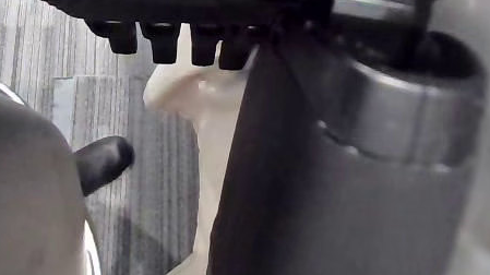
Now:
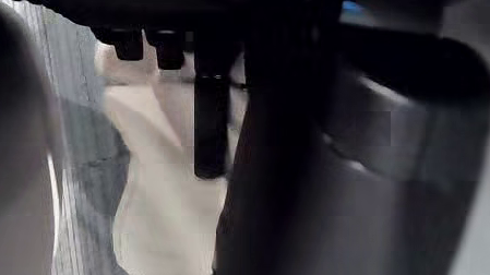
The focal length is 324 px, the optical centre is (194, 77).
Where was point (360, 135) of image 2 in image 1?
on the gripper
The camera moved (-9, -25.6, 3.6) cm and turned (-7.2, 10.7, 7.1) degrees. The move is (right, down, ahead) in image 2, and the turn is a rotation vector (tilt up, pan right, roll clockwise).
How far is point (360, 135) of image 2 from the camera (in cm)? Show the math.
Same point in image 1: it moves with the camera, so can't triangulate
Depth by eye ≈ 4.2 cm
